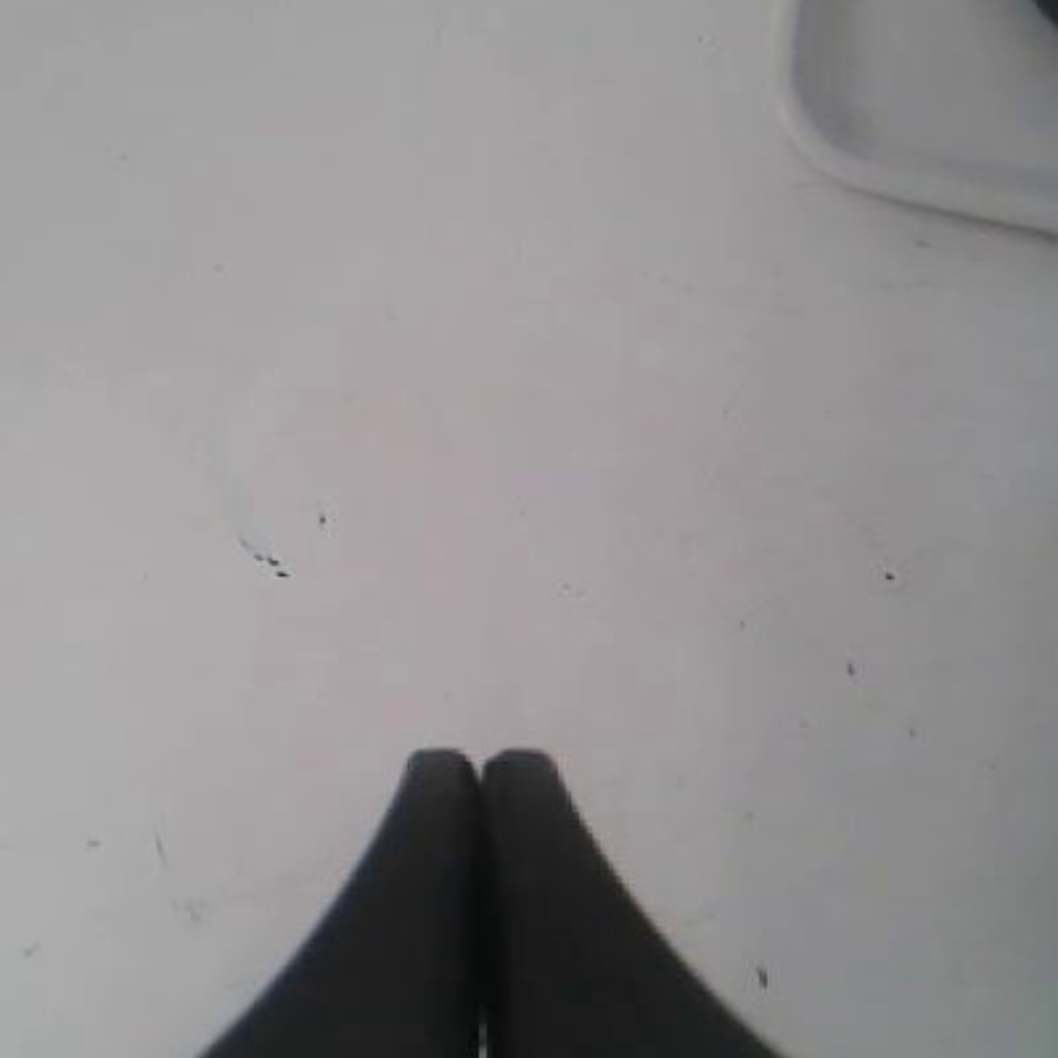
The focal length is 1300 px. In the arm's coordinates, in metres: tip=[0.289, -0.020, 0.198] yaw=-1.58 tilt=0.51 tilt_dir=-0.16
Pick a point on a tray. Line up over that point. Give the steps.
Tray: at (942, 122)
Where the gripper would land: (399, 746)
Error right in the image ≈ 0.139 m
Error up in the image ≈ 0.160 m
Image right, in the arm's axes = (cos(yaw), sin(yaw)) = (cos(-1.58), sin(-1.58)) = (-0.009, -1.000)
Image up, in the arm's axes = (-sin(yaw), cos(yaw)) = (1.000, -0.009)
Move = error right × image right + error up × image up = 0.139 × (-0.009, -1.000) + 0.160 × (1.000, -0.009) = (0.159, -0.140) m
New position = tip + move = (0.289, -0.020) + (0.159, -0.140) = (0.448, -0.160) m
Length of the move = √(0.159² + (-0.140)²) = 0.212 m
Lined up before moving (within 0.02 m)? 0.212 ≥ 0.02, so no
